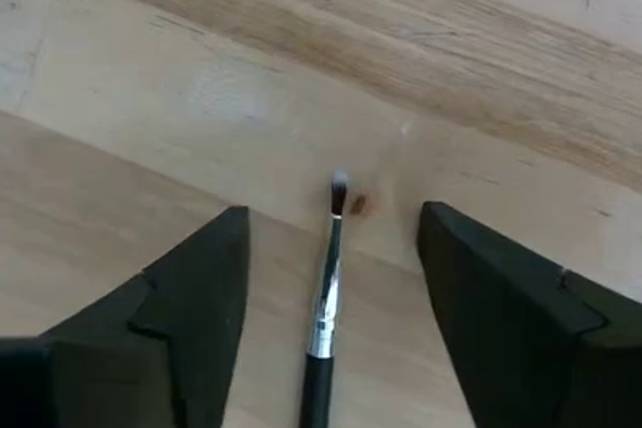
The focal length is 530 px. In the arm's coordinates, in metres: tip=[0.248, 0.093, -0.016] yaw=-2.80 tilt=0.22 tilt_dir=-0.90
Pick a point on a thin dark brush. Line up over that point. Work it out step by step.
Thin dark brush: pixel (325, 292)
Going straight down, the gripper lands at: (346, 227)
Offset right in the picture ≈ -0.004 m
Offset up in the picture ≈ -0.014 m
Picture right, in the arm's axes = (cos(yaw), sin(yaw)) = (cos(-2.80), sin(-2.80)) = (-0.942, -0.335)
Picture up, in the arm's axes = (-sin(yaw), cos(yaw)) = (0.335, -0.942)
Move = offset right × picture right + offset up × picture up = -0.004 × (-0.942, -0.335) + (-0.014) × (0.335, -0.942) = (-0.001, 0.015) m
Goal = tip + move = (0.248, 0.093) + (-0.001, 0.015) = (0.247, 0.108) m
Length of the move = √((-0.001)² + 0.015²) = 0.015 m
Already lined up (within 0.02 m)? 0.015 < 0.02, so yes
